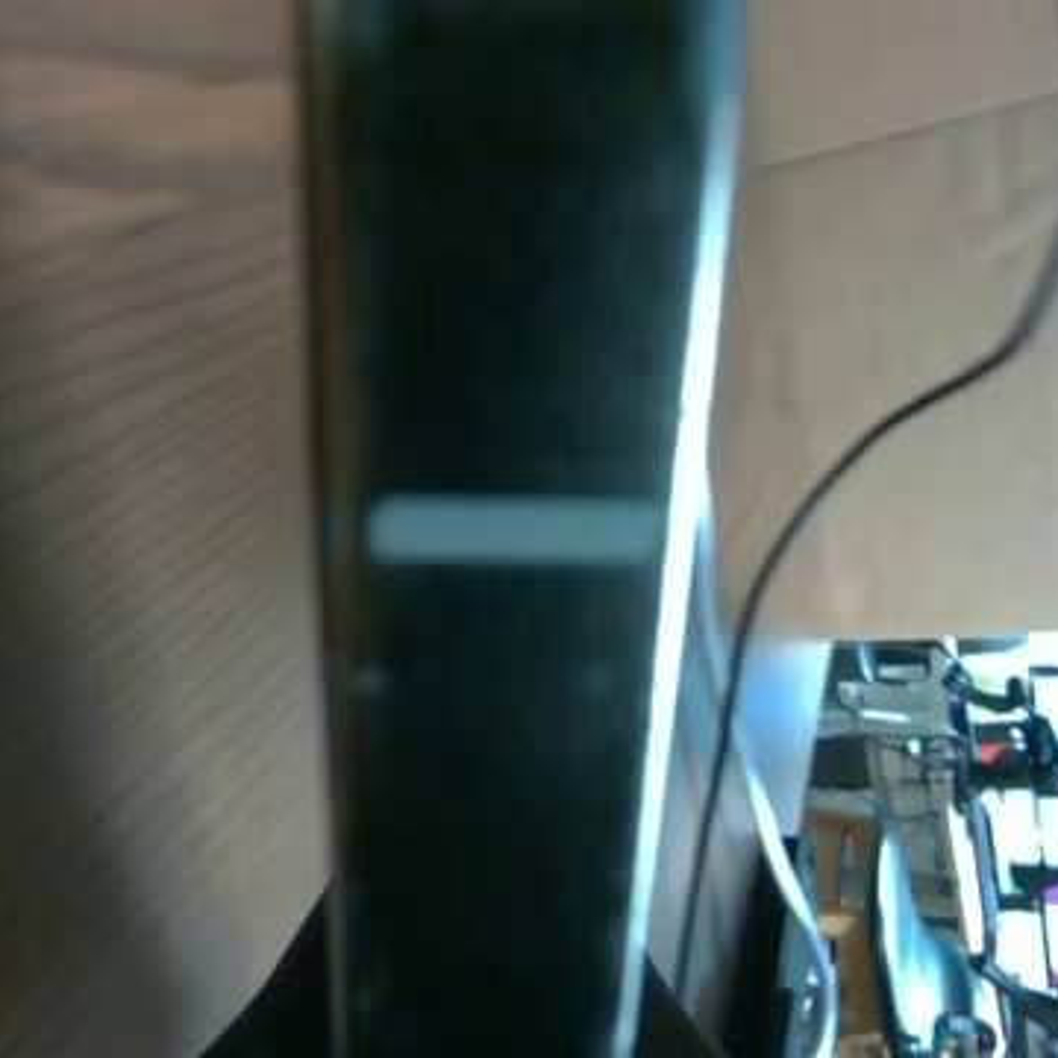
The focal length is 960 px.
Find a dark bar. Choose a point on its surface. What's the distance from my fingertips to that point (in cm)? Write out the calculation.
Where the fingertips would meet: pixel (462, 867), depth ≈ 9.5 cm
Dark bar: pixel (518, 119), depth ≈ 4.2 cm
Ahead = object depth - fingertip depth = 4.2 - 9.5 = -5.3 cm
Right of the fingertips ≈ 0.3 cm
Down from the fingertips ≈ -5.2 cm
Distance = √(ahead² + right² + down²) = √((-5.3)² + 0.3² + (-5.2)²) = 7.4 cm
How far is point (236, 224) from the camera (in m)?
0.186
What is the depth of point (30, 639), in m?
0.138
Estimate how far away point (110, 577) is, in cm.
15.2
